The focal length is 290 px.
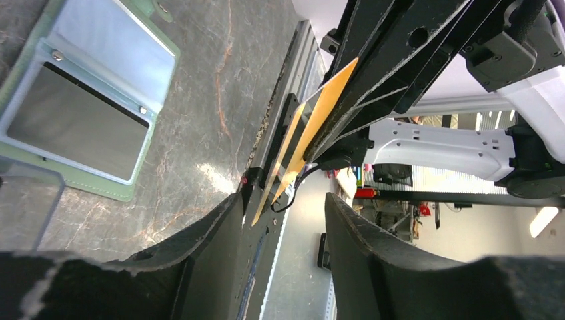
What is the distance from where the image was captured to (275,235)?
47.8cm

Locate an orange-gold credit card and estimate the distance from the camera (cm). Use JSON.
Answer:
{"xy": [320, 110], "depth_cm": 14.6}

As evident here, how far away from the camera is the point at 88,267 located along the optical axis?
0.122 ft

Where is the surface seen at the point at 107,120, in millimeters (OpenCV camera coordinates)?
(-138, -31, 219)

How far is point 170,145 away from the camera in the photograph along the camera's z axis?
28.6 centimetres

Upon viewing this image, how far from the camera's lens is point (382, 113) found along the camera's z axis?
192 mm

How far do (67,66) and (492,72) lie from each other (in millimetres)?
318

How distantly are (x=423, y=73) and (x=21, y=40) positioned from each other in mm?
250

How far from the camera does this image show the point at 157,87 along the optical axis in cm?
25.8

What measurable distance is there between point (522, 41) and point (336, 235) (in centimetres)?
21.4

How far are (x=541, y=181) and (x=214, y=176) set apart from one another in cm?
41.1

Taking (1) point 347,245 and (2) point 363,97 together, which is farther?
(2) point 363,97

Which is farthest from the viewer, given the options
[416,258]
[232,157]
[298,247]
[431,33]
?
[298,247]

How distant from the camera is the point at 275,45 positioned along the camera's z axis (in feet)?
1.611

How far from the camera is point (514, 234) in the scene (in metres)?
3.782

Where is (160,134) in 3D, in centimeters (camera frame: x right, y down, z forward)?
(-12.1, -2.6, 27.6)

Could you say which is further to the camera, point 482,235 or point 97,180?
point 482,235

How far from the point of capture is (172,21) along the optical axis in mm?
289
